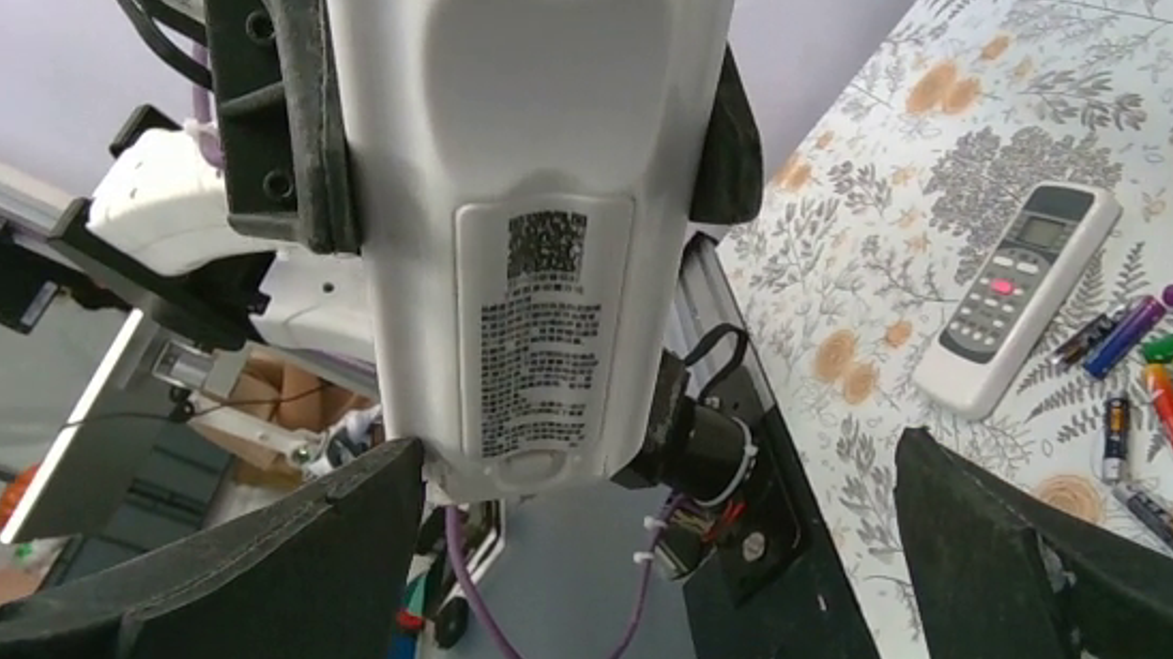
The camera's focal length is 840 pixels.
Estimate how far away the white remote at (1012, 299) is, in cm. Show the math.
Real size ~ 13.1 cm
Opposite edges: (944, 404), (1086, 187)
Size in pixels = sqrt((1086 - 944)**2 + (404 - 187)**2) = 259 px
Distance from the camera = focal length * real size / size in pixels = 840 * 13.1 / 259 = 42.5 cm
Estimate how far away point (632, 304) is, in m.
0.130
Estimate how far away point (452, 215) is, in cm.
10.7
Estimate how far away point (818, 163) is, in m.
0.711
